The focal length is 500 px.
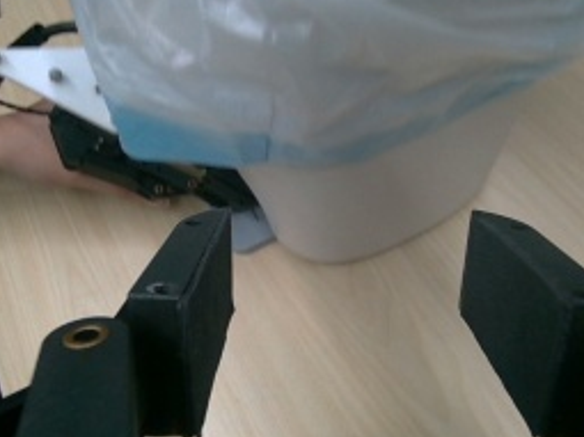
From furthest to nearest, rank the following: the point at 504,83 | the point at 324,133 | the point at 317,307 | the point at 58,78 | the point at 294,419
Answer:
1. the point at 317,307
2. the point at 294,419
3. the point at 58,78
4. the point at 504,83
5. the point at 324,133

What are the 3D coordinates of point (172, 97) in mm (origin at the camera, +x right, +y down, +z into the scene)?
(-44, -44, 182)

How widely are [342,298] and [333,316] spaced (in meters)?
0.014

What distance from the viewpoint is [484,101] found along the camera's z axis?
0.222 m

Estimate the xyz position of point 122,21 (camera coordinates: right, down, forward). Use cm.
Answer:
(-5.8, -6.8, 17.0)

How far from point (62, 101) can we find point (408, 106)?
171 mm

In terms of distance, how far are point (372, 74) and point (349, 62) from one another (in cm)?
1.2

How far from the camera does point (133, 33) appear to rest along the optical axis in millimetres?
170

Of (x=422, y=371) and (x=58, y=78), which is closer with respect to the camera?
(x=58, y=78)

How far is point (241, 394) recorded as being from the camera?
31.5 centimetres

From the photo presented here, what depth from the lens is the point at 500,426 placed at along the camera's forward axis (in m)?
0.290

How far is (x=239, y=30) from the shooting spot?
0.148 m

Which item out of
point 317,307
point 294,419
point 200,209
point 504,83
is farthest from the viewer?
point 200,209

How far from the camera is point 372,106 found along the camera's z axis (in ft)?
0.597

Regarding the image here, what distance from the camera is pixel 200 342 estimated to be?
0.258 feet

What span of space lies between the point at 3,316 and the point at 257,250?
0.186 metres

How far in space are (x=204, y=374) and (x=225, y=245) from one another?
0.025 meters

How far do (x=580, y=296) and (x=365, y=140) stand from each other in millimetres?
142

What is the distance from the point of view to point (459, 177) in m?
0.310

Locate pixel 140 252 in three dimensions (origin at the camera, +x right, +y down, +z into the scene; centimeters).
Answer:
(-11.1, 2.5, 37.0)

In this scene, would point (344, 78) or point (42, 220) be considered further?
point (42, 220)

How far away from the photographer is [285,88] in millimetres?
168

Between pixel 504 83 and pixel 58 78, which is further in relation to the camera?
pixel 58 78
